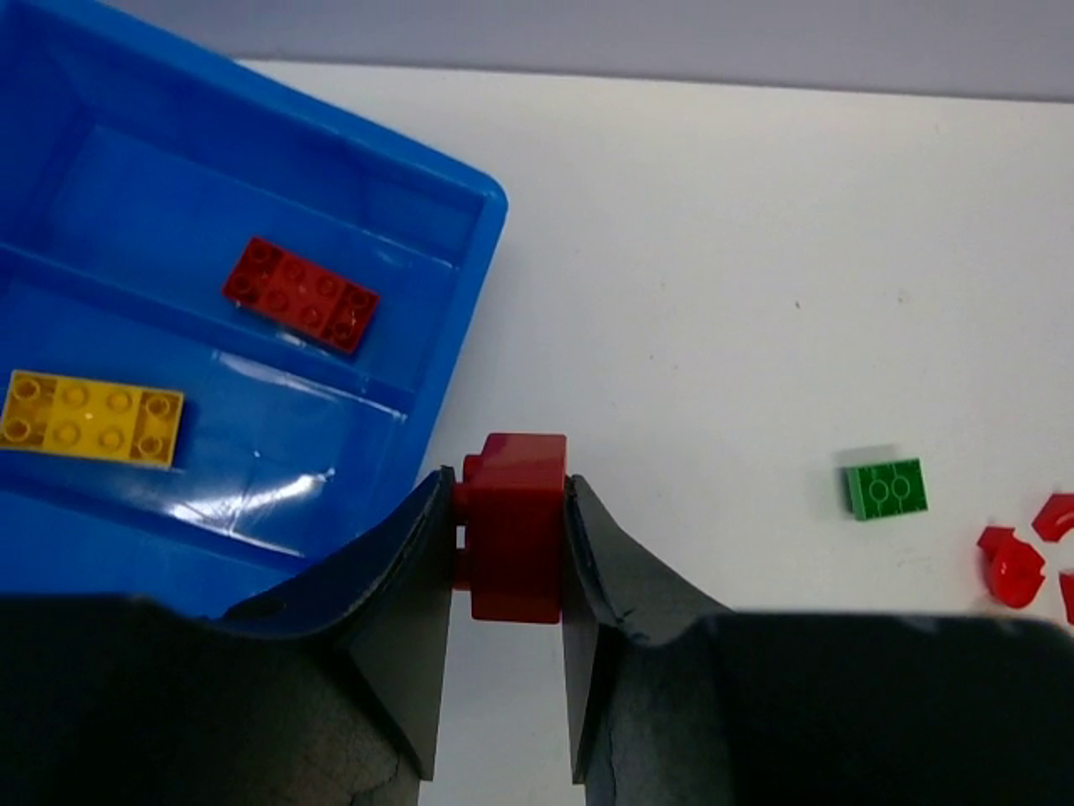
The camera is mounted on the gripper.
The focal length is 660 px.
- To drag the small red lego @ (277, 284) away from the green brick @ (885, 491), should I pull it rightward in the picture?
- no
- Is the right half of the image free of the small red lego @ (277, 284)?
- yes
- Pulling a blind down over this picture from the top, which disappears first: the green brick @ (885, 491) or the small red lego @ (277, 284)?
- the small red lego
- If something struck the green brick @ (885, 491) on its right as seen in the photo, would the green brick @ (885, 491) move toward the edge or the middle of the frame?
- the middle
